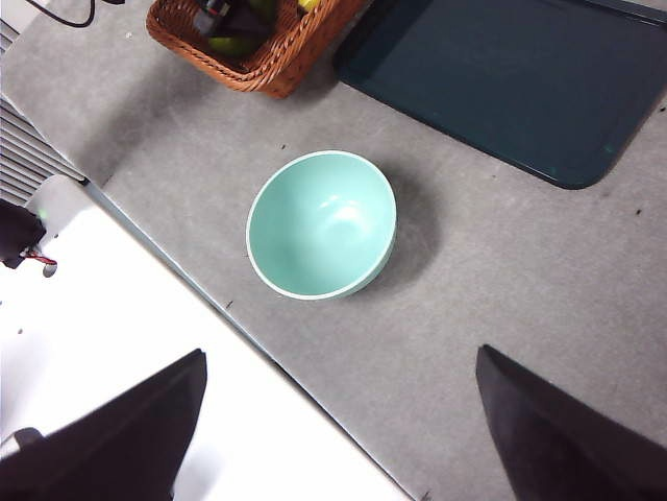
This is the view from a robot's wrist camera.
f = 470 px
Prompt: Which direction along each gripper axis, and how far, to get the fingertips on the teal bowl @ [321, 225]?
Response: Left: 0.018 meters, down: 0.055 meters and forward: 0.279 meters.

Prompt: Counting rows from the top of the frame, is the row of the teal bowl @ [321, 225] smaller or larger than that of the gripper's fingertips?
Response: Smaller.

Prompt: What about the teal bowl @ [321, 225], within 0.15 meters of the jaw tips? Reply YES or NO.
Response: NO.

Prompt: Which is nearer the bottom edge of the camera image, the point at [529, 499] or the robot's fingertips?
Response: The point at [529, 499].

